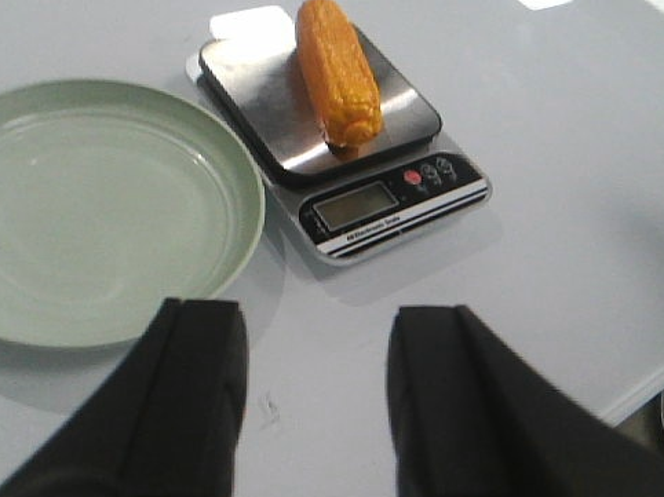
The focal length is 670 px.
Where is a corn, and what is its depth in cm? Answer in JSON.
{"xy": [342, 86], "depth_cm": 41.8}
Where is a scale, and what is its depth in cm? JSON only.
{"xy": [354, 203], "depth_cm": 42.8}
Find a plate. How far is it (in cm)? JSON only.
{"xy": [66, 205], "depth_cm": 40.2}
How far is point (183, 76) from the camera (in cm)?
51.4
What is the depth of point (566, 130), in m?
0.567
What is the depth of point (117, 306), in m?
0.365
